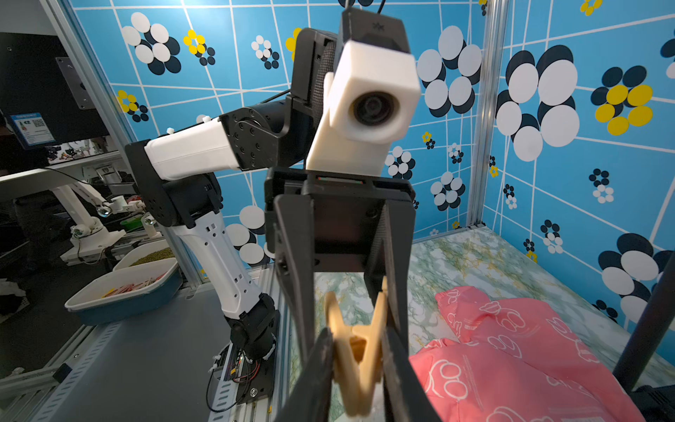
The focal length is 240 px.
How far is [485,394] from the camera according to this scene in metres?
0.258

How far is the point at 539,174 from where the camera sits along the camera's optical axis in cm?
63.9

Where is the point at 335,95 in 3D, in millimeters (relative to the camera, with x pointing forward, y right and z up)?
(104, -6, 46)

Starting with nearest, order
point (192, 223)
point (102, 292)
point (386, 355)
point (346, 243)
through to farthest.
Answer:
point (386, 355)
point (346, 243)
point (192, 223)
point (102, 292)

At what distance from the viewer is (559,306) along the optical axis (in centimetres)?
56.1

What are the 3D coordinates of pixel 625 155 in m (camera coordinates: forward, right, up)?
(0.456, 0.535, 0.092)

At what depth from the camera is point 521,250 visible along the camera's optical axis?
74.0cm

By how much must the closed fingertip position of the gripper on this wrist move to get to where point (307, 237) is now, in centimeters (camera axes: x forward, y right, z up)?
(3.1, -2.8, 3.6)

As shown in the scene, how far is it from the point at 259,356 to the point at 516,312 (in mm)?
493

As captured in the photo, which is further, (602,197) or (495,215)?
(495,215)

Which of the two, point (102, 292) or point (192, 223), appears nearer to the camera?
point (192, 223)

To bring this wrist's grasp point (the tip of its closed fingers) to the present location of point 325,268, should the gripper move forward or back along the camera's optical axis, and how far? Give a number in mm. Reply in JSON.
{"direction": "forward", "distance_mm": 84}

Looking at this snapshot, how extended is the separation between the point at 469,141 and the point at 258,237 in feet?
2.507

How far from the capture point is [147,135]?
603 mm

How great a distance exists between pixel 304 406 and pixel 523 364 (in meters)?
0.350

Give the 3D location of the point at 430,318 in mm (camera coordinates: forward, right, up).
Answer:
(570, 192, -253)

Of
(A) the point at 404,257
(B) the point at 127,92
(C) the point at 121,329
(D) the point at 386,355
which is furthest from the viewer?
(C) the point at 121,329

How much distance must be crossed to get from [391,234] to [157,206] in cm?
39.9

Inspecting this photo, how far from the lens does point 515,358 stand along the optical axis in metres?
0.296

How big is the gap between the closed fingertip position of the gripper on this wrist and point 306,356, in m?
0.027

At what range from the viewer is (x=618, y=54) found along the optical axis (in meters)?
0.440

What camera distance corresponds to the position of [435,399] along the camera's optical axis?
10.32 inches

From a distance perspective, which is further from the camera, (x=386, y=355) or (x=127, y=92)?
(x=127, y=92)

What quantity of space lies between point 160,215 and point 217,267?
12.1 cm

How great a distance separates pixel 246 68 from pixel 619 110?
802mm

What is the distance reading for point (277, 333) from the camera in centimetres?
56.5

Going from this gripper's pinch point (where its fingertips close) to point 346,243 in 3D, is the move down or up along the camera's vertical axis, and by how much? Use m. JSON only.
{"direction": "up", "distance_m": 0.025}
